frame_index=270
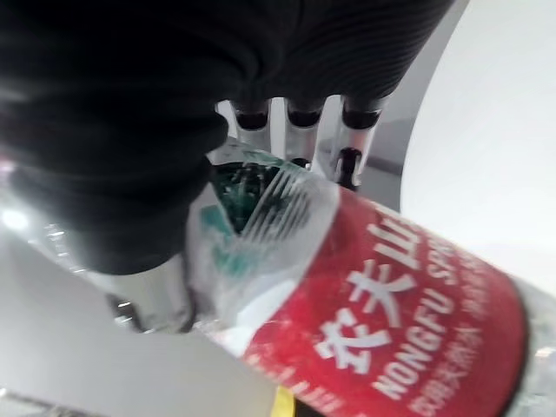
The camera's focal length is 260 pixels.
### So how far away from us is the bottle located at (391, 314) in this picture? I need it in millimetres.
81 mm

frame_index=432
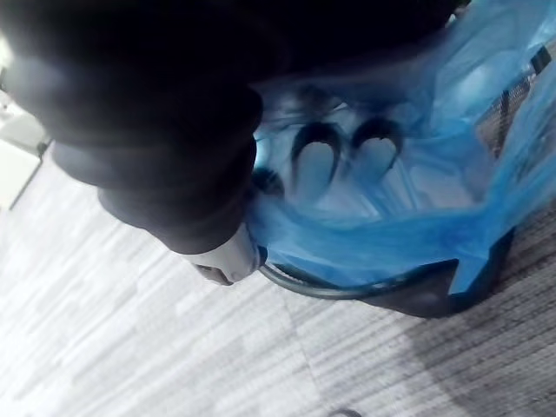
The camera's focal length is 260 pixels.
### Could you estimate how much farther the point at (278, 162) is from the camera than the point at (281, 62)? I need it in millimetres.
40 mm

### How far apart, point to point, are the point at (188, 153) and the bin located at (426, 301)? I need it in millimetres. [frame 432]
204 mm

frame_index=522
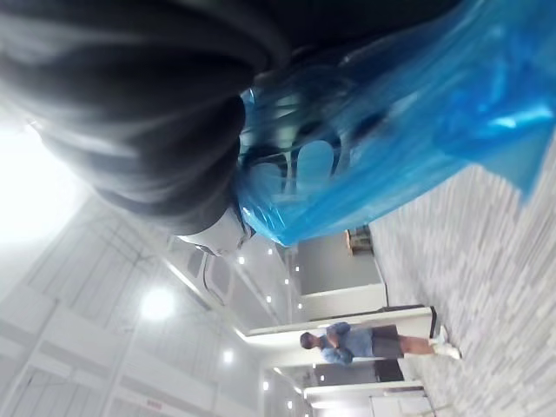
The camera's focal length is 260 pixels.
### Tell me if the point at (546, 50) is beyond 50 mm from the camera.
yep

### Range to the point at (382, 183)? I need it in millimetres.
96 mm

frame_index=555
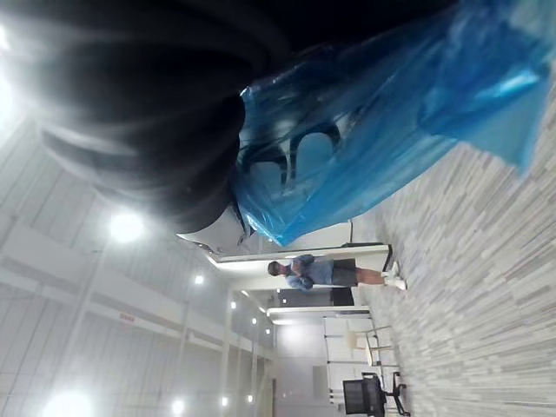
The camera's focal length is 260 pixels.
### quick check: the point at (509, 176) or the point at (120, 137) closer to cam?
the point at (120, 137)

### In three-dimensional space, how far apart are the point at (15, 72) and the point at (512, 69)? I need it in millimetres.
139 mm

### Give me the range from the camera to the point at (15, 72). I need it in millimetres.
48 mm

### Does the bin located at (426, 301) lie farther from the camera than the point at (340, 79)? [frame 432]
yep

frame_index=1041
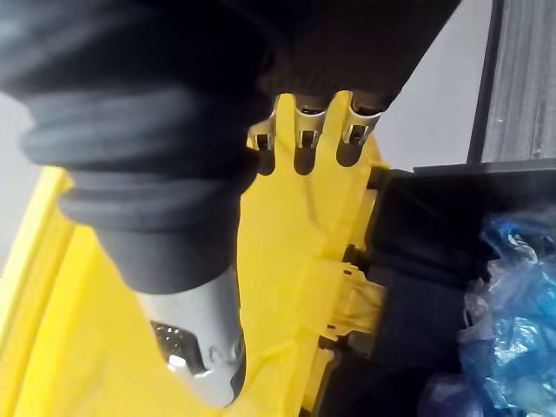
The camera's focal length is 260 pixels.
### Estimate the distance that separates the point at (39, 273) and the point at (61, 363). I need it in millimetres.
83 mm

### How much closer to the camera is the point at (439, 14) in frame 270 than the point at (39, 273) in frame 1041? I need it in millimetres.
113 mm

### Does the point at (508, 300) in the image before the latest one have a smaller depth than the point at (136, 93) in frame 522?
nope

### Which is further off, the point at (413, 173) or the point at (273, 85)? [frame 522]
the point at (413, 173)

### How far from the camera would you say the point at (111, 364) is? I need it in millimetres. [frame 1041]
229 mm

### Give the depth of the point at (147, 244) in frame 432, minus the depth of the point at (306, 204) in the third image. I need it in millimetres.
853 mm

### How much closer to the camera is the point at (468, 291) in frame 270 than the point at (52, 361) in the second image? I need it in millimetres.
974 mm

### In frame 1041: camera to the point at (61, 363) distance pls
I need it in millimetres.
206 mm

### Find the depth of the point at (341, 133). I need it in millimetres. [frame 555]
84 mm

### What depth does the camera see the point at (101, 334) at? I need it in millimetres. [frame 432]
907 mm

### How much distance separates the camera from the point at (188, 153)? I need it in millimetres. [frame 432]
62 mm

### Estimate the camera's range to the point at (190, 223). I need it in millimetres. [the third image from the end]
80 mm

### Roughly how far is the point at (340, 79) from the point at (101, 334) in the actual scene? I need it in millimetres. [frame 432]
1117 mm

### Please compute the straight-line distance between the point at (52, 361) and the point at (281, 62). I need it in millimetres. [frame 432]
1480 mm

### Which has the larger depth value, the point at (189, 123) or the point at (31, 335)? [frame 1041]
the point at (31, 335)

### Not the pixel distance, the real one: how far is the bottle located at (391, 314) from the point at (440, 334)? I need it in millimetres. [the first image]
15 mm

